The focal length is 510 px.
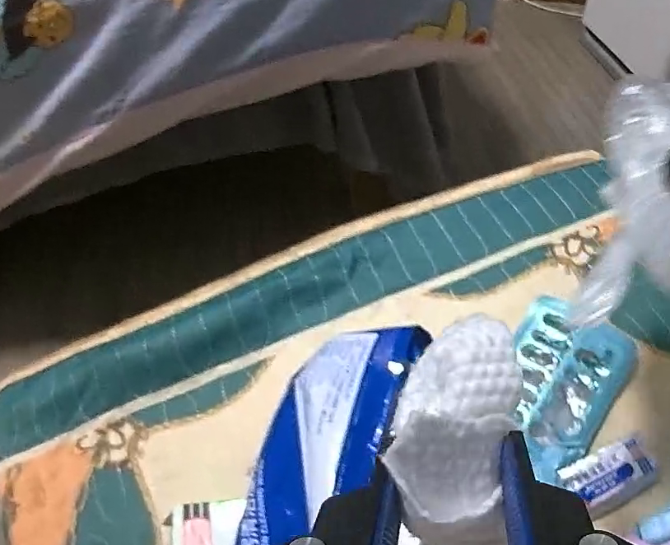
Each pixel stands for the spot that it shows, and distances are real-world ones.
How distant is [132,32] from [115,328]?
0.27 m

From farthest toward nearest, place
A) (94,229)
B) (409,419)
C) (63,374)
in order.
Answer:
1. (94,229)
2. (63,374)
3. (409,419)

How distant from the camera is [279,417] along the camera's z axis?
224 mm

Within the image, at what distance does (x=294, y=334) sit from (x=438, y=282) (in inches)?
3.70

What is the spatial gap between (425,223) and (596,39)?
3.120 feet

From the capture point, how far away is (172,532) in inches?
8.43

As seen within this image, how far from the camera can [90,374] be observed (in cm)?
28.9

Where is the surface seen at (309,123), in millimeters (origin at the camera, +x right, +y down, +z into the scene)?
(-31, -153, 511)

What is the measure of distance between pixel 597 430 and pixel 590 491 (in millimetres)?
40

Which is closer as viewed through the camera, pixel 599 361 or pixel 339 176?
pixel 599 361

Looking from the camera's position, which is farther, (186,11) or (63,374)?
(186,11)

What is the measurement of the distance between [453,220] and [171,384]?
212mm

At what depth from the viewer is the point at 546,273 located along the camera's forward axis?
0.997ft

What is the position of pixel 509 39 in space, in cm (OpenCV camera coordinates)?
(37.1, -55.0, 103.5)

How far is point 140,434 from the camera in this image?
0.881ft

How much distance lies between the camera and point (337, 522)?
85 millimetres

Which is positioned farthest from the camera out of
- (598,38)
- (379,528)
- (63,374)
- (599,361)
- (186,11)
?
(598,38)

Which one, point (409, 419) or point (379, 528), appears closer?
point (379, 528)

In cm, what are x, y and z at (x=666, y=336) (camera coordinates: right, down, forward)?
(20.3, 3.6, 26.3)

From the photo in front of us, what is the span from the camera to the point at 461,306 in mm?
297

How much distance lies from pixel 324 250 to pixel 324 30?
19.1cm

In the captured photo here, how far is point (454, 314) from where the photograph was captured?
0.29m

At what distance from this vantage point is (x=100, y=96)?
1.413 ft
